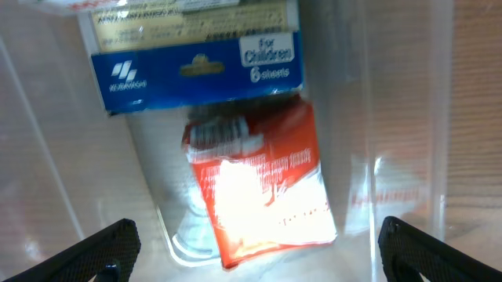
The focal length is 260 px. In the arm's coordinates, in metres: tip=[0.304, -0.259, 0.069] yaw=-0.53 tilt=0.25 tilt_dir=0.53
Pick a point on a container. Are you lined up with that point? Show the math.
Container: at (95, 168)
Where the gripper would land: (242, 189)
Gap right in the picture ~ -0.091 m
Gap up in the picture ~ -0.001 m
Picture right, in the arm's axes = (cos(yaw), sin(yaw)) = (cos(-0.53), sin(-0.53)) = (0.863, -0.506)
Picture up, in the arm's axes = (-sin(yaw), cos(yaw)) = (0.506, 0.863)
Move = gap right * picture right + gap up * picture up = -0.091 * (0.863, -0.506) + (-0.001) * (0.506, 0.863) = (-0.079, 0.045) m
Goal = tip + move = (0.304, -0.259) + (-0.079, 0.045) = (0.225, -0.214) m
Distance to move = sqrt((-0.079)**2 + 0.045**2) = 0.091 m
Lined up (within 0.02 m)? 0.091 >= 0.02, so no
